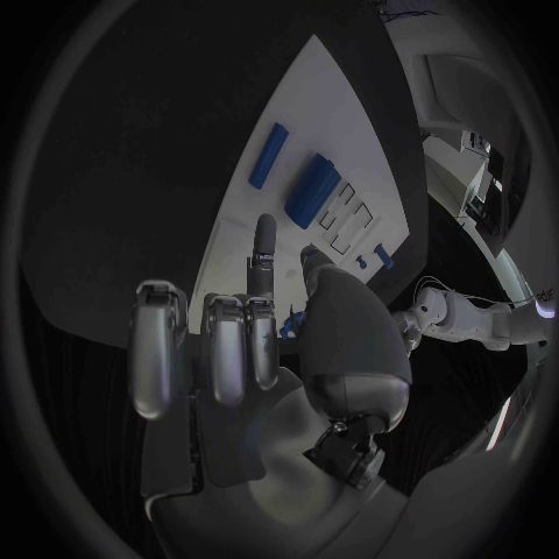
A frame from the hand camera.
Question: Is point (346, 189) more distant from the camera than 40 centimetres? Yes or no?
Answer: no

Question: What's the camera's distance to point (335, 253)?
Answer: 25.2 centimetres

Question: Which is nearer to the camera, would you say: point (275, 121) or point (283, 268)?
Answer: point (275, 121)

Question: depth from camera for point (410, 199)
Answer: 23.2 centimetres

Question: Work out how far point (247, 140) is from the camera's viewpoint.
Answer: 11.8 centimetres

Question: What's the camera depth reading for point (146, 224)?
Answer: 12.9 centimetres

